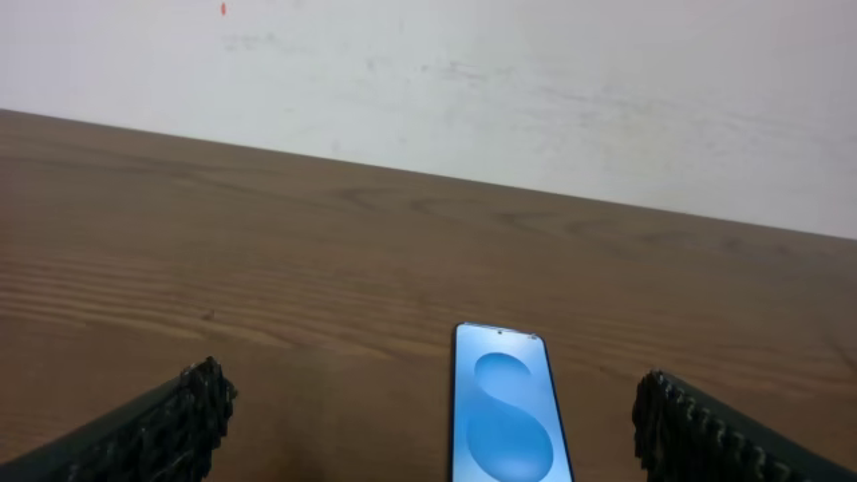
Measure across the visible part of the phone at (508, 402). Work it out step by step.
Physical size ~ 7.6 cm
Edge pixels: (451, 402), (557, 402)
Size in the image = 557 - 451 = 106 px
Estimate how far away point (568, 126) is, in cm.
58.9
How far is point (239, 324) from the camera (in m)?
0.32
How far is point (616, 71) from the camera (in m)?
0.55
